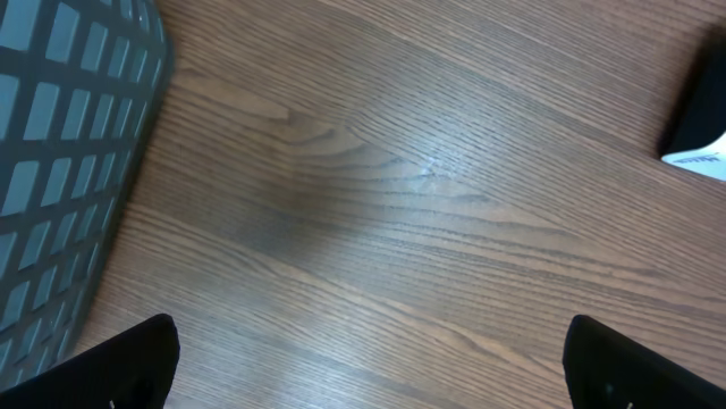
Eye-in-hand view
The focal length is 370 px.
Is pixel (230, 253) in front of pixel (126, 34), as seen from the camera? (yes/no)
No

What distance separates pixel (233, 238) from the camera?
12.5in

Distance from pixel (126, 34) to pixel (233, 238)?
6.7in

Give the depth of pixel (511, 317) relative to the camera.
13.5in

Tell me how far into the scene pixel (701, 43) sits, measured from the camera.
12.4in

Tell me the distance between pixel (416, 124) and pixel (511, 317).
7.8in

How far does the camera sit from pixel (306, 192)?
12.4in

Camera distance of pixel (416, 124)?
12.3in

